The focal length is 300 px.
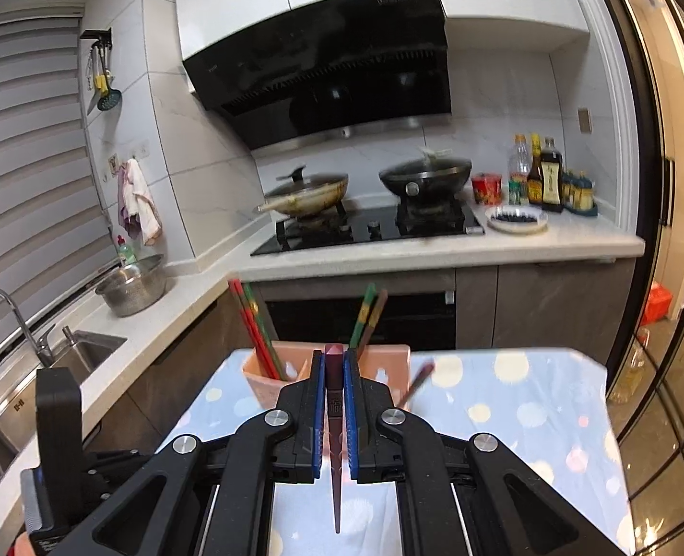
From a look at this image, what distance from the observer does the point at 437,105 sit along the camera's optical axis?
0.958 m

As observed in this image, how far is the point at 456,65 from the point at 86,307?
5.841 ft

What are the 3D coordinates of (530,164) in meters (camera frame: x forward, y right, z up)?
(0.965, 0.765, 0.465)

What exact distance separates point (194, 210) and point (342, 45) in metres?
0.747

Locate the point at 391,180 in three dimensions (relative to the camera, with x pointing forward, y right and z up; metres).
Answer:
(0.893, 0.155, 0.306)

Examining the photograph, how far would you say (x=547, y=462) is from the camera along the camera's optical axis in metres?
0.250

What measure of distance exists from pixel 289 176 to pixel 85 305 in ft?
3.126

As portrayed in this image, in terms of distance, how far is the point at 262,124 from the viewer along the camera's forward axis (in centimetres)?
110.8

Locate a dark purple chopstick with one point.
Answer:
[335,444]

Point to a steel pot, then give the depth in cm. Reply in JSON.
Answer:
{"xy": [133, 286], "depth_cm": 72.4}

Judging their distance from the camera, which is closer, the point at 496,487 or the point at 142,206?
the point at 496,487

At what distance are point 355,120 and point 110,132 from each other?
98.9cm

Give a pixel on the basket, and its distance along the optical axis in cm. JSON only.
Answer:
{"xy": [382, 362], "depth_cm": 32.5}

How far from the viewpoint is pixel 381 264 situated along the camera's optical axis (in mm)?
779

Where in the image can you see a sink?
[20,403]

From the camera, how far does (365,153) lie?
120.9 cm

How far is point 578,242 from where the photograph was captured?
61.9 cm

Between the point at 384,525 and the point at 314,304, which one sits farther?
the point at 314,304

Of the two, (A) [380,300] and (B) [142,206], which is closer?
(A) [380,300]

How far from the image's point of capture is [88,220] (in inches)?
34.27

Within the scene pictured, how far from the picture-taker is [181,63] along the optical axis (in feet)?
2.576
